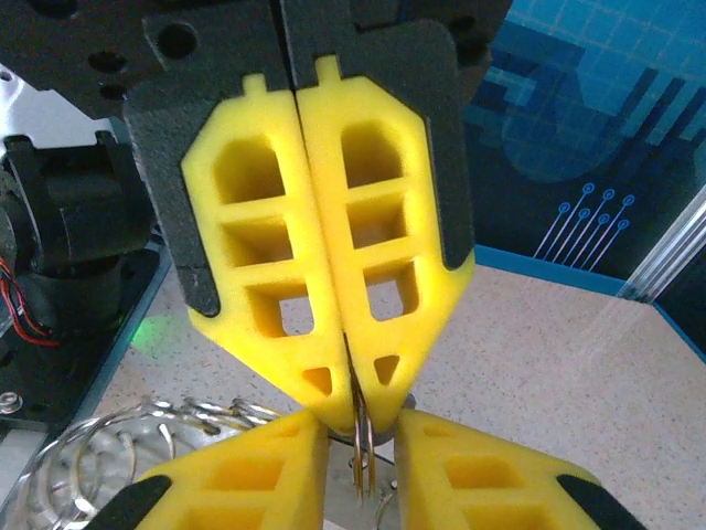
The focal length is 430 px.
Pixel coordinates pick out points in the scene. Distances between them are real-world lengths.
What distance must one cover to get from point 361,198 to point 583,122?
2.088 feet

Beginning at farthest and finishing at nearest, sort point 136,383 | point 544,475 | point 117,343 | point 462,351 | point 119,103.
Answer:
point 462,351
point 117,343
point 136,383
point 119,103
point 544,475

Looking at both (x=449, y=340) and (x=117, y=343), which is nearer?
(x=117, y=343)

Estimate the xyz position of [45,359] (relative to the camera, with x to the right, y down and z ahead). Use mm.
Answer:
(-222, 65, 307)

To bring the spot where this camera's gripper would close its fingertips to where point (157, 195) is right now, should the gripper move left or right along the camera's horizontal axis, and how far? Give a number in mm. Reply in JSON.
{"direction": "left", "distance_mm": 33}

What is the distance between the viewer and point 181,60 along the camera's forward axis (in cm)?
6.6

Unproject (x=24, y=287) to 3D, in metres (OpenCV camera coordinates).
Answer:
(-0.229, 0.013, 0.296)

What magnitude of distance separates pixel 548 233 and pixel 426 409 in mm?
433

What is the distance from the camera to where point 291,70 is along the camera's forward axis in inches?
2.62

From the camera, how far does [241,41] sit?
6.5 cm

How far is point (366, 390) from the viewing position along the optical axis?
0.260 ft

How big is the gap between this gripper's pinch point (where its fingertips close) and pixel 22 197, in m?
0.257

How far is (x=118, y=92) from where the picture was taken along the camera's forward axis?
3.51 inches

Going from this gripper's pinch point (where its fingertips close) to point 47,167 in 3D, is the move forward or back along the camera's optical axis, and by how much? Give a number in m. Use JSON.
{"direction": "forward", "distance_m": 0.157}

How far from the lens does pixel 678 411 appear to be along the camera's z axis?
48.8 centimetres

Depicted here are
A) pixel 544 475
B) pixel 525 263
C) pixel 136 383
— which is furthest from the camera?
pixel 525 263

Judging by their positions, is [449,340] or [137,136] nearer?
[137,136]

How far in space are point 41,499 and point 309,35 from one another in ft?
0.984

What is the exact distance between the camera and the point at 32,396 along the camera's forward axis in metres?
0.285

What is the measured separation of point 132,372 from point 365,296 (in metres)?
0.314

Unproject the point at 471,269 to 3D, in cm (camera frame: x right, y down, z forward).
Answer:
(2.1, 0.0, 7.6)

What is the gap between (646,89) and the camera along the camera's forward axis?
0.569m

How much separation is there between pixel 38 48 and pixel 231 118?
38 millimetres

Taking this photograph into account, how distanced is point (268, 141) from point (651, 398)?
22.83 inches

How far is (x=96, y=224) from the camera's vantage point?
0.264 meters

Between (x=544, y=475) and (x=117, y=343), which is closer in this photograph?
(x=544, y=475)

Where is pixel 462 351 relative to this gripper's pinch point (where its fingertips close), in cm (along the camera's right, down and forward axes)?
(11.4, 5.3, 36.9)
